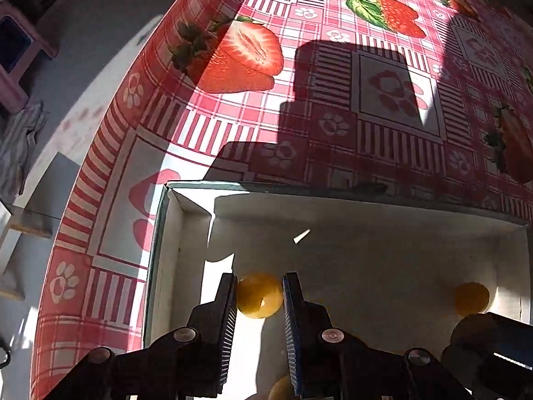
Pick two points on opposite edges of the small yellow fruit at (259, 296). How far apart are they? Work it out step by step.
Physical span ≈ 2.1 cm
Endpoints: (259, 272), (259, 319)
Span in the image = 319 - 272 = 47 px
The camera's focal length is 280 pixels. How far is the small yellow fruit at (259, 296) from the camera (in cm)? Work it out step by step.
Depth = focal length · physical span / span in the image = 280 · 2.1 / 47 = 12.5 cm
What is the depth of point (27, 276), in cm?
64.4
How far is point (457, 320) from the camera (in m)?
0.13
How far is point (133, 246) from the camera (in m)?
0.13
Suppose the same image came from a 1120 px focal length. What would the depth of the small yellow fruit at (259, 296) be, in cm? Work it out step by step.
Depth = focal length · physical span / span in the image = 1120 · 2.1 / 47 = 50.0 cm
